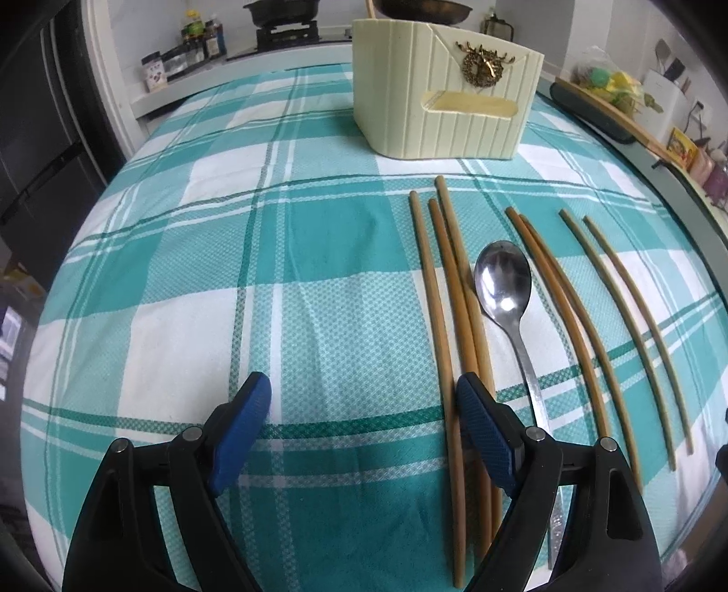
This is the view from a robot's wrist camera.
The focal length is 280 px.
Behind the metal spoon @ 504,278, at a greater camera distance, sits the teal checked tablecloth @ 273,255, by 3cm.
The 3D distance between the teal checked tablecloth @ 273,255 and the metal spoon @ 504,278 comes to 13cm.
From the look of it, the cream utensil holder @ 444,91 is 17cm from the camera.
Of point 498,203 and point 536,483, the one in front from the camera's view is point 536,483.
Checking point 396,298 against point 237,495, the farther from the camera turns out to be point 396,298.
